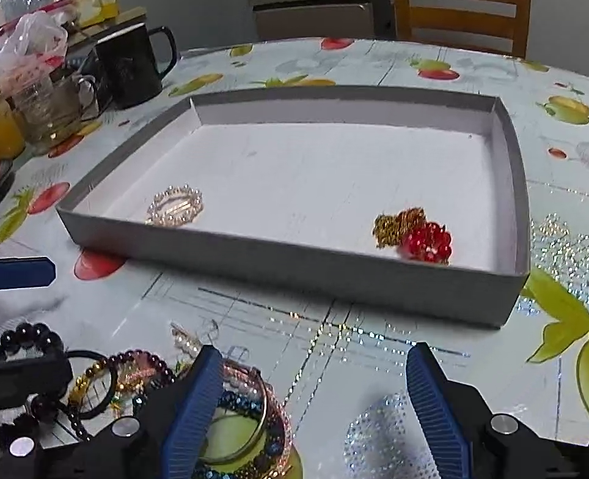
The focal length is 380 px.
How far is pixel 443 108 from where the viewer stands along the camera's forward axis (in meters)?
0.275

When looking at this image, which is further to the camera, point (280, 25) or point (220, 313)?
point (280, 25)

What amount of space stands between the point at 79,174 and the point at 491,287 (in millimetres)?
403

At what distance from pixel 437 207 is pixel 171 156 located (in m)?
0.240

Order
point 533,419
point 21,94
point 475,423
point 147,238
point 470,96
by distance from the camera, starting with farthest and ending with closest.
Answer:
point 21,94
point 470,96
point 147,238
point 533,419
point 475,423

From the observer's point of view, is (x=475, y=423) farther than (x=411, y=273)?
No

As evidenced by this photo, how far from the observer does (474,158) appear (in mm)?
251

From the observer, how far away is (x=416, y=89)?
27.5cm

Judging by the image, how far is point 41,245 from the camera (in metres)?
0.273

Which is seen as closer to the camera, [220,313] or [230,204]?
[220,313]

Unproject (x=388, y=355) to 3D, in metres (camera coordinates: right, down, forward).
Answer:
(0.041, 0.050, 0.155)

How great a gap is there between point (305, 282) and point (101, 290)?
0.134m

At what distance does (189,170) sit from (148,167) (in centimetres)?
4.9

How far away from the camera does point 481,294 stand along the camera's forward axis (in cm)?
14.0

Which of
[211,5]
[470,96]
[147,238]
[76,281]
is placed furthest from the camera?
[211,5]

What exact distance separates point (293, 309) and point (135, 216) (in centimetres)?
15.7

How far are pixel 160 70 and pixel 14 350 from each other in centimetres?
53.5

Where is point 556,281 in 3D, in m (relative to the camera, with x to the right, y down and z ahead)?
(0.139, 0.021, 0.164)

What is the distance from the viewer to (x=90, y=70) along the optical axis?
19.23 inches

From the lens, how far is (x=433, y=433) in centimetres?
8.6

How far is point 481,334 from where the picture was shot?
152 mm

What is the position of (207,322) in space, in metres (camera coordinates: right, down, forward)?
(-0.045, 0.042, 0.186)

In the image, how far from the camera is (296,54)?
54.6 centimetres
